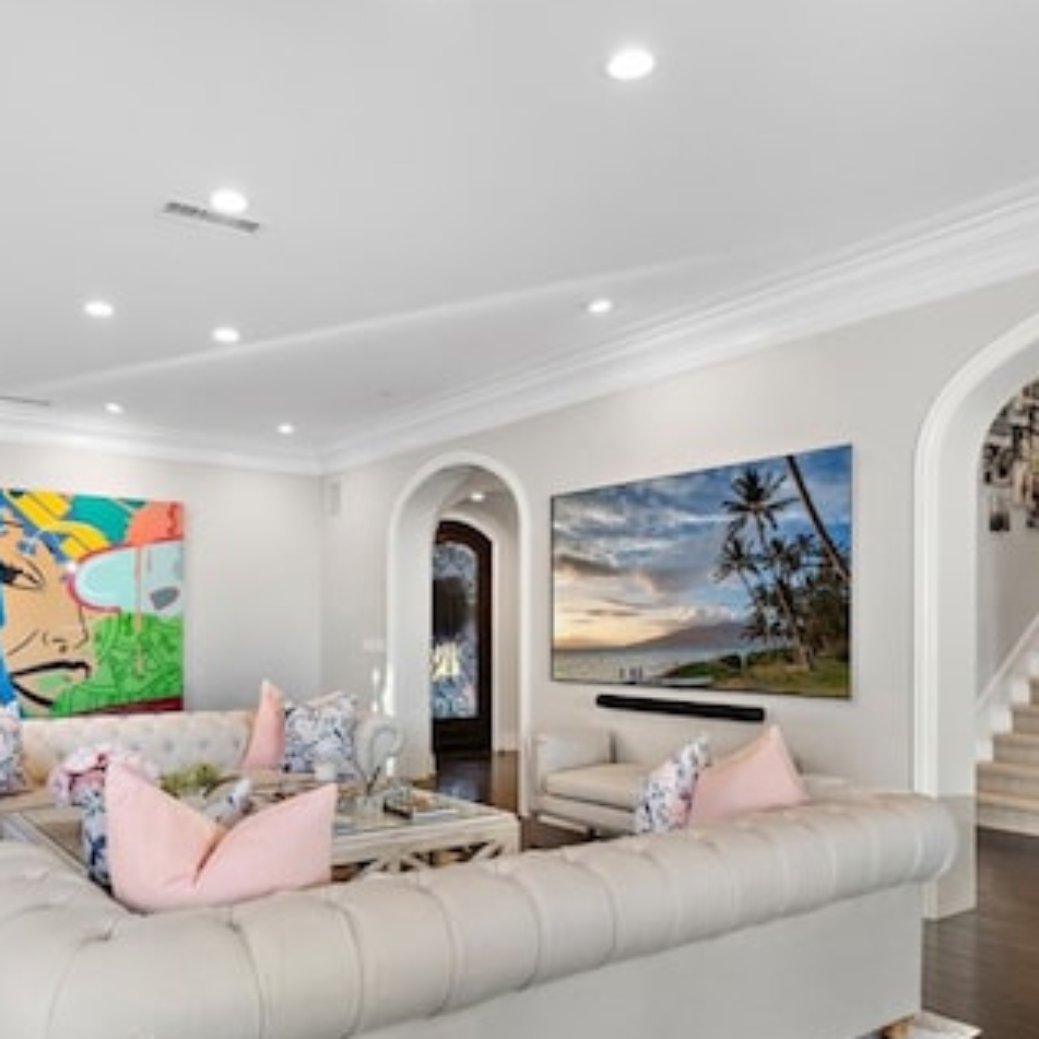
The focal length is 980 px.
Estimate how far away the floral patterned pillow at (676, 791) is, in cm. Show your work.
Opposite edges: (692, 739), (657, 832)
Real span ≈ 35.2 cm
Span in pixels = √((692 - 657)² + (832 - 739)²) = 99 px
Distance = focal length · real span / span in pixels = 980 · 35.2 / 99 = 348.4 cm
